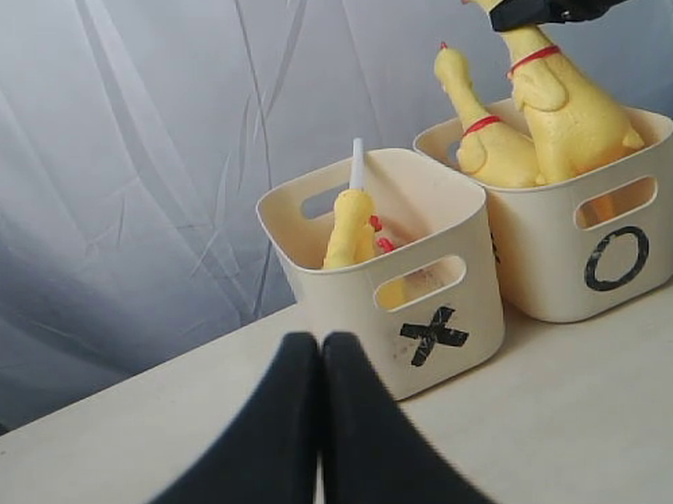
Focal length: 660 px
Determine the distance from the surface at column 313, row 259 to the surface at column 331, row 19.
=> Close to 306 mm.
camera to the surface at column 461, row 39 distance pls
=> It's roughly 878 mm from the lens.
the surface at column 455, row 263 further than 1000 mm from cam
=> no
